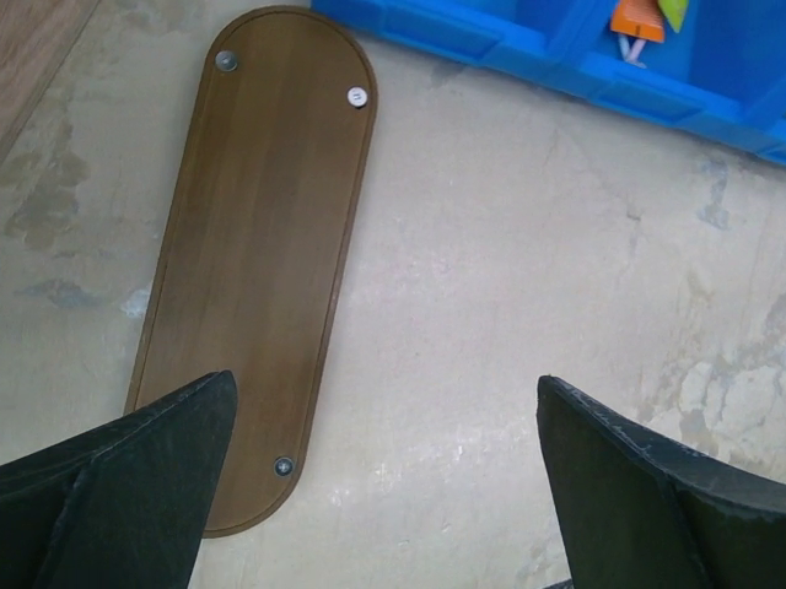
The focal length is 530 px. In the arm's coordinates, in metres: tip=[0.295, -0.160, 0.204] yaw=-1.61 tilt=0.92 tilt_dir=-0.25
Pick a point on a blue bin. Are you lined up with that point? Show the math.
Blue bin: at (723, 80)
Going straight down, the gripper lands at: (321, 353)
Error right in the image ≈ 0.283 m
Error up in the image ≈ 0.194 m
Image right, in the arm's axes = (cos(yaw), sin(yaw)) = (cos(-1.61), sin(-1.61)) = (-0.039, -0.999)
Image up, in the arm's axes = (-sin(yaw), cos(yaw)) = (0.999, -0.039)
Move = error right · image right + error up · image up = 0.283 · (-0.039, -0.999) + 0.194 · (0.999, -0.039) = (0.183, -0.290) m
Goal = tip + move = (0.295, -0.160) + (0.183, -0.290) = (0.478, -0.450) m
Length of the move = √(0.183² + (-0.290)²) = 0.343 m
Lined up (within 0.02 m)? 0.343 ≥ 0.02, so no
